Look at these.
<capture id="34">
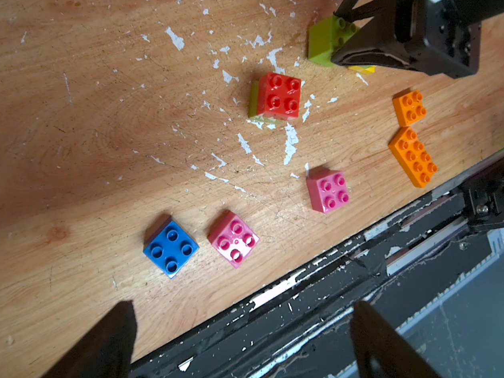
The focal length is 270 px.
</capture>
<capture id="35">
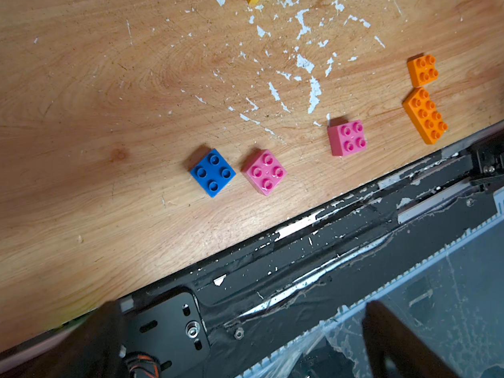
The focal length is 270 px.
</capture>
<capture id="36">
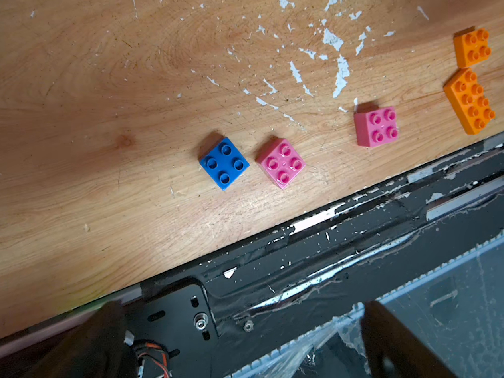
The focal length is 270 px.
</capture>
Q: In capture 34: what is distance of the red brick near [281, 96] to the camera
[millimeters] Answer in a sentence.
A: The red brick near [281, 96] is at a depth of 224 mm.
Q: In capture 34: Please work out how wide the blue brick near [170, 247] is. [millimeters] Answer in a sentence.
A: In reality, the blue brick near [170, 247] is 33 mm wide.
